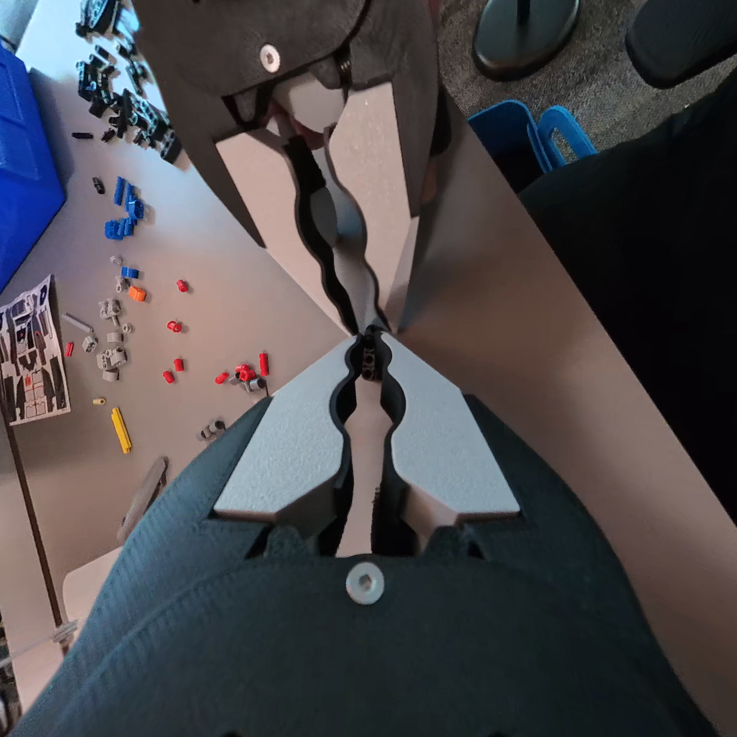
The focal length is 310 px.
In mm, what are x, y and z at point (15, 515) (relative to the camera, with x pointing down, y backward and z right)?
(188, -396, -452)

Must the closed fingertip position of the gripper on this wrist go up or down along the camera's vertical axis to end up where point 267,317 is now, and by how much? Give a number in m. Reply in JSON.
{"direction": "up", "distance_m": 0.020}

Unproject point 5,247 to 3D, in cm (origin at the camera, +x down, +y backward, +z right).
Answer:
(-13.3, -33.8, -39.6)

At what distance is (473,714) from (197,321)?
0.870 ft

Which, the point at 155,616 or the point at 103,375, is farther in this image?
the point at 103,375

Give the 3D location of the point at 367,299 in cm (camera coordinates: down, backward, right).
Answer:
(-4.1, -18.2, -0.1)

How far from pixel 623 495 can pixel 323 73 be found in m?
0.20

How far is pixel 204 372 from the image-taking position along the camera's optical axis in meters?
0.24

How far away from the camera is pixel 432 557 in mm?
56

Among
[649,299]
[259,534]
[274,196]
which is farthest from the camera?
[649,299]

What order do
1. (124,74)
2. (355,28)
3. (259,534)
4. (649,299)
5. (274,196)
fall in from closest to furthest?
(259,534) → (355,28) → (274,196) → (649,299) → (124,74)

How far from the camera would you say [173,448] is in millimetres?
260

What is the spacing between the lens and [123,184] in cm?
27.7

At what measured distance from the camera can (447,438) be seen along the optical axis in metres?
0.08

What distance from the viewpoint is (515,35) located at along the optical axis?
78.5cm

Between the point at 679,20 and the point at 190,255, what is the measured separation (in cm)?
40.6

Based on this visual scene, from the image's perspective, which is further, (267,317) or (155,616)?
(267,317)

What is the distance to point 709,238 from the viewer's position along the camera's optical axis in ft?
0.53

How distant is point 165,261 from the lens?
258 mm

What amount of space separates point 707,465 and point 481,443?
0.718 ft

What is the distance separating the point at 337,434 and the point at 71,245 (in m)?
0.41

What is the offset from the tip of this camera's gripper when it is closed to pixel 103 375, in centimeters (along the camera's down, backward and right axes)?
(2.2, -13.6, -24.7)

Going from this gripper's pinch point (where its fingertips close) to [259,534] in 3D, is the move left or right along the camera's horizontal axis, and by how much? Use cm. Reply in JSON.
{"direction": "left", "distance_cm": 2.1}

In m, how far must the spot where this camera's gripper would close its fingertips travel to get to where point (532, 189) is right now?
0.33

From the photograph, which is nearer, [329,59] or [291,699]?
[291,699]

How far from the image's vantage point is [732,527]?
0.391 ft

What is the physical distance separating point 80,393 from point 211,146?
336mm
